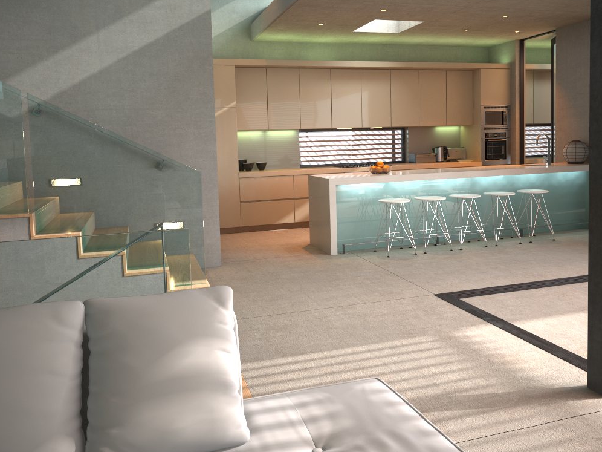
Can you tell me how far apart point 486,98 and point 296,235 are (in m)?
4.16

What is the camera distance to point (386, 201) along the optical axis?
20.0 feet

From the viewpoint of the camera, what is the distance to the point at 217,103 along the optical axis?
7653mm

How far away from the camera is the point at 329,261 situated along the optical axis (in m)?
6.01

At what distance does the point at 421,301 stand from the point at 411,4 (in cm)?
375

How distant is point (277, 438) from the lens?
1788 millimetres

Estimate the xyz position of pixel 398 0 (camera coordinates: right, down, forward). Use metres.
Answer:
(1.14, -2.63, 6.04)

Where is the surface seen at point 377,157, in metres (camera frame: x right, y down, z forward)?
(1.35, -1.21, 9.34)

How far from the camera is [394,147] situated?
30.9 ft

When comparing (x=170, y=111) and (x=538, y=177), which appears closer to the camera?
(x=170, y=111)

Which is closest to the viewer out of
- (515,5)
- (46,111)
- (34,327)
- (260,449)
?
(34,327)

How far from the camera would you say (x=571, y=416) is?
2.62m

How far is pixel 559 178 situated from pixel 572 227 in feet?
2.41

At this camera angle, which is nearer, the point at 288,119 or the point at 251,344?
the point at 251,344

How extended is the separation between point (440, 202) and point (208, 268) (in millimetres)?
3042

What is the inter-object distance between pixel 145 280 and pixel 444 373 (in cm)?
179

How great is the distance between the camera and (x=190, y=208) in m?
4.43

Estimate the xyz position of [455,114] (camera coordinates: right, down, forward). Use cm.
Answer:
(266, -192, 907)

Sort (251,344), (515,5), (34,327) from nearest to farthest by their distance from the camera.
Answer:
(34,327) → (251,344) → (515,5)

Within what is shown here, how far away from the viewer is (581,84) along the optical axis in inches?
300

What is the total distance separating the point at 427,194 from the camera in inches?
266

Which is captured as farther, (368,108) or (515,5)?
(368,108)

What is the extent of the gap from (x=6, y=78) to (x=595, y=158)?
5047 millimetres
